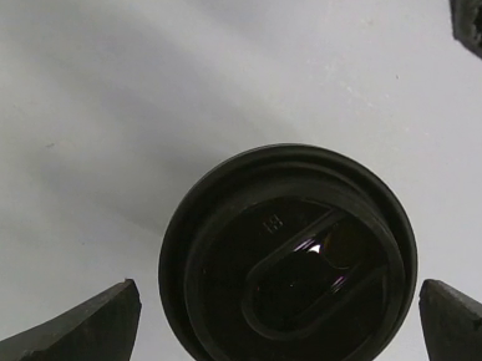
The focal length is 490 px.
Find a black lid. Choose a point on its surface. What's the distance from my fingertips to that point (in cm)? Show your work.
Where the fingertips would meet: pixel (277, 293), depth ≈ 14.9 cm
Black lid: pixel (288, 257), depth ≈ 15.1 cm
Forward = object depth - fingertip depth = 15.1 - 14.9 = 0.2 cm
Right of the fingertips ≈ 0.3 cm
Down from the fingertips ≈ -1.1 cm
Total distance = √(forward² + right² + down²) = √(0.2² + 0.3² + (-1.1)²) = 1.2 cm
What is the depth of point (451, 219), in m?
0.270
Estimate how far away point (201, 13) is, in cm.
22.9
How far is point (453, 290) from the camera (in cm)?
13.3
